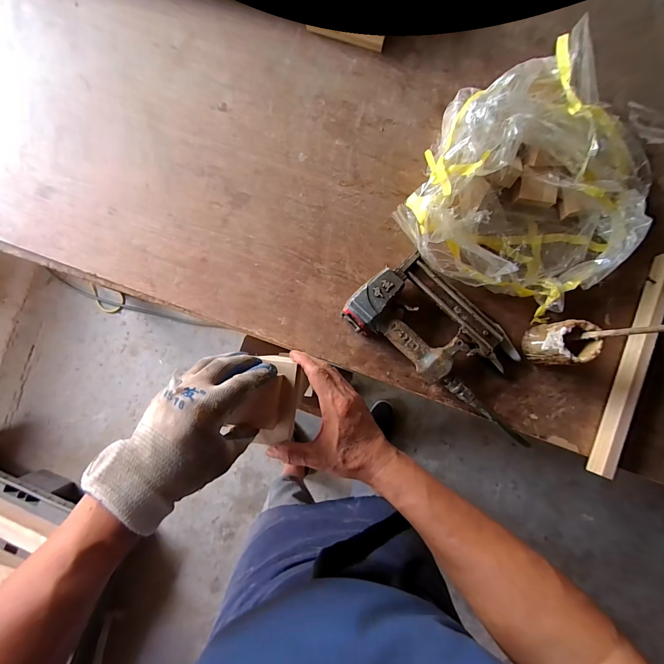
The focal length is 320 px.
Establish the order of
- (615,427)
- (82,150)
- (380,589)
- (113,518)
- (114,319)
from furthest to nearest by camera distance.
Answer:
1. (114,319)
2. (82,150)
3. (615,427)
4. (380,589)
5. (113,518)

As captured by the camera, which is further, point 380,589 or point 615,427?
point 615,427

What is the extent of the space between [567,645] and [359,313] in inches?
15.75

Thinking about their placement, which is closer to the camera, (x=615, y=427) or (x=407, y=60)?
(x=615, y=427)

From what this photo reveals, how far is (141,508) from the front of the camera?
0.822 feet

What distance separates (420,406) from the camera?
1209 millimetres

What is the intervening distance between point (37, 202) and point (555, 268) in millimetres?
919

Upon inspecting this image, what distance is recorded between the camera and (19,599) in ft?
0.706

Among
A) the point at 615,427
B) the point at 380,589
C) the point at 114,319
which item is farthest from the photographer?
the point at 114,319

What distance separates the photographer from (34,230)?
22.13 inches

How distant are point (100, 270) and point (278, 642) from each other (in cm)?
58.8

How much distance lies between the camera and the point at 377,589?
1.088ft

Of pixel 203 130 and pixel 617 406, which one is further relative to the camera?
pixel 203 130

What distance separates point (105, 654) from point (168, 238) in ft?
5.179

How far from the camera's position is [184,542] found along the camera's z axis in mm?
1218

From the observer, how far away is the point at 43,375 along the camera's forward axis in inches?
49.49

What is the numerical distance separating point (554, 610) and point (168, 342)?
1334 millimetres

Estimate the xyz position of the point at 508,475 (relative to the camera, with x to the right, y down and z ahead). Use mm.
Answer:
(635, 516, 1188)

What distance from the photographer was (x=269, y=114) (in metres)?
0.588

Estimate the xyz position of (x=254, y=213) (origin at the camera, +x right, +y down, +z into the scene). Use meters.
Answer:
(-0.139, -0.209, 0.571)

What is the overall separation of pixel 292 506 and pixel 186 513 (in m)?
0.770

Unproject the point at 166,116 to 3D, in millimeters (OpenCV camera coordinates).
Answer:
(-304, -394, 586)

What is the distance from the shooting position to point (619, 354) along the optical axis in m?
0.559
